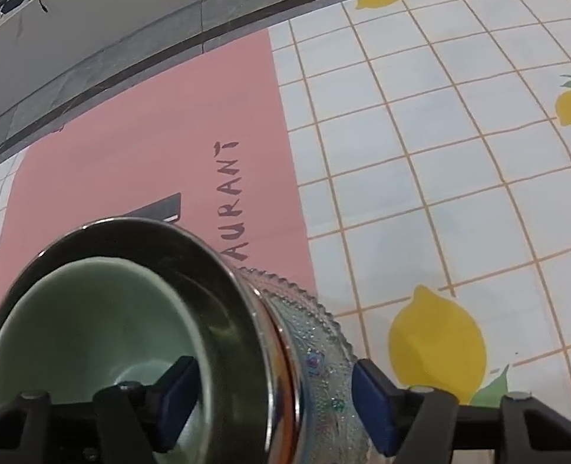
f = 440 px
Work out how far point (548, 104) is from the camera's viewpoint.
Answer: Approx. 0.248 m
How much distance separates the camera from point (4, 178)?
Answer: Approx. 0.423 m
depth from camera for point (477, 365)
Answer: Approx. 0.197 m
